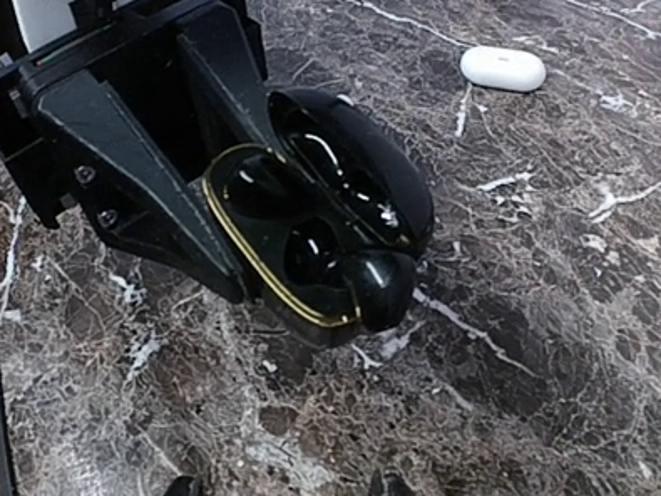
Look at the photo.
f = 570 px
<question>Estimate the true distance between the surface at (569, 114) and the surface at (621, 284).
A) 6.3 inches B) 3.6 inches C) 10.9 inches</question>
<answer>A</answer>
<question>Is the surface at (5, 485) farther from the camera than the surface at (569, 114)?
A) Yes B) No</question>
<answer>B</answer>
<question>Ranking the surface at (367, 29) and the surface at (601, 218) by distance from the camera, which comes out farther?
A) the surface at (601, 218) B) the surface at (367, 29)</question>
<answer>B</answer>
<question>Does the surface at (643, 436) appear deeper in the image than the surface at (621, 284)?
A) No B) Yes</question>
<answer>A</answer>
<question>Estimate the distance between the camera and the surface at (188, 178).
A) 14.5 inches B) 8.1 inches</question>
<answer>B</answer>
